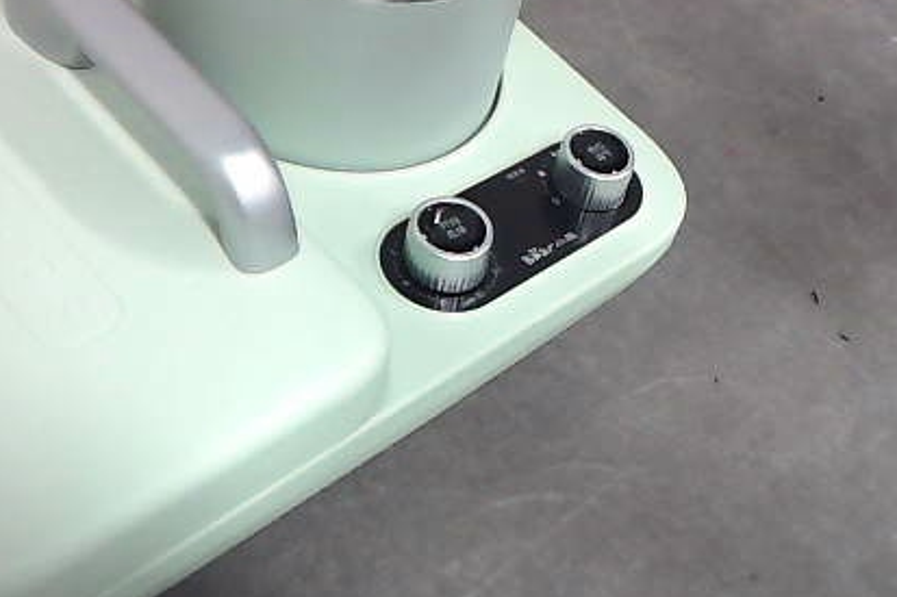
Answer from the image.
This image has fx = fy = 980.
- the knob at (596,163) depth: 16 in
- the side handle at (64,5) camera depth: 12 in
